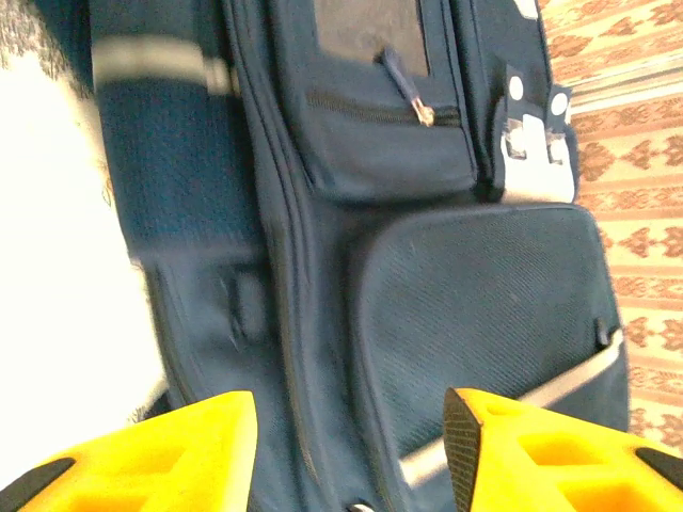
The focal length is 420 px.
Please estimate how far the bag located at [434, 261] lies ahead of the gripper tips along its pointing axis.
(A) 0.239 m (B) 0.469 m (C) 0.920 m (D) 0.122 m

D

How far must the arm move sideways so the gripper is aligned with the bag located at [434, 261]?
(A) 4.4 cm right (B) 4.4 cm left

A

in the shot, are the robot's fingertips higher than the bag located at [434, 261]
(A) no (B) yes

A

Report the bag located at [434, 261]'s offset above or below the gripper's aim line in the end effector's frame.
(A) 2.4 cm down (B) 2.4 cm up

A

